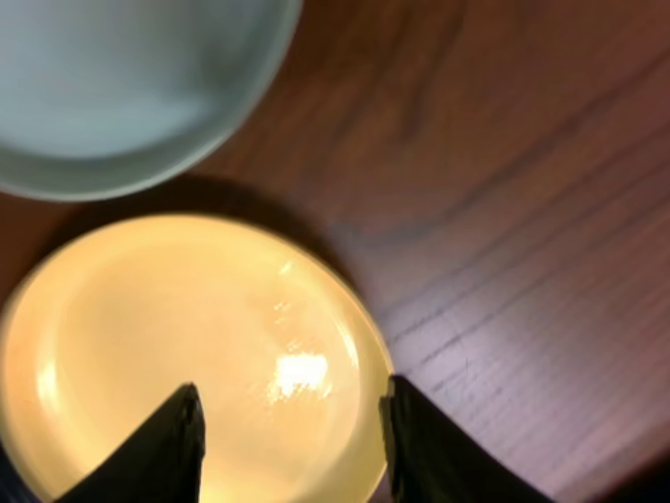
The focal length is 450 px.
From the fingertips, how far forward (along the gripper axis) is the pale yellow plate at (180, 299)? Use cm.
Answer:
approximately 10.8 centimeters
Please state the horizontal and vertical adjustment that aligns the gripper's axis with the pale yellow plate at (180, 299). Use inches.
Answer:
left: 1.8 inches, then down: 1.4 inches
